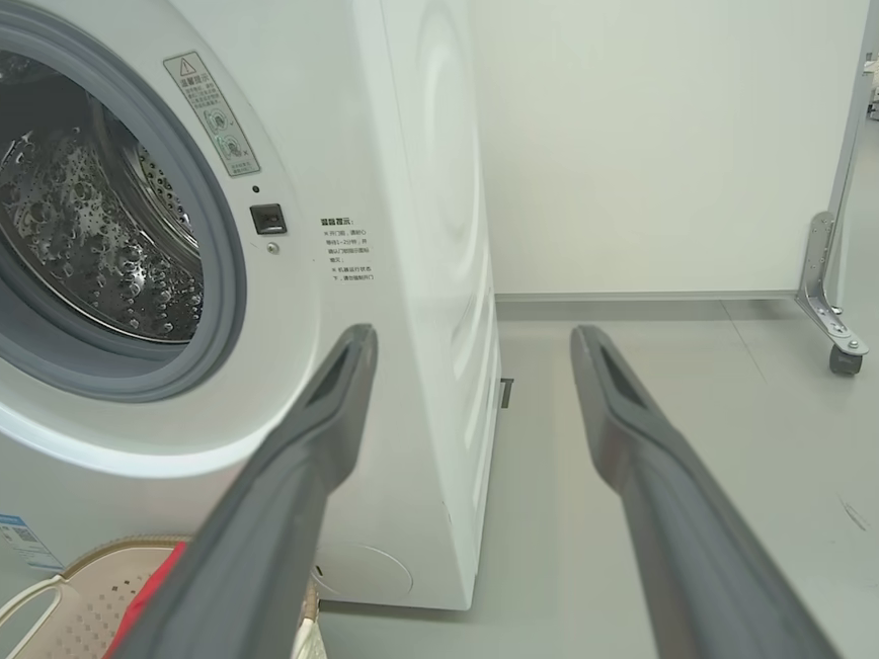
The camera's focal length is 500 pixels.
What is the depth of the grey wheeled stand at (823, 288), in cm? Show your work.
Real size ≈ 24.6 cm
Edge pixels: (809, 232), (844, 374)
Size in pixels = √((844 − 809)² + (374 − 232)²) = 146 px
Distance from the camera = focal length × real size ÷ size in pixels = 500 × 24.6 ÷ 146 = 84.2 cm
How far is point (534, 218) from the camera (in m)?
0.927
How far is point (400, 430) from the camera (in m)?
0.394
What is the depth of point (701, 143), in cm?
80.7
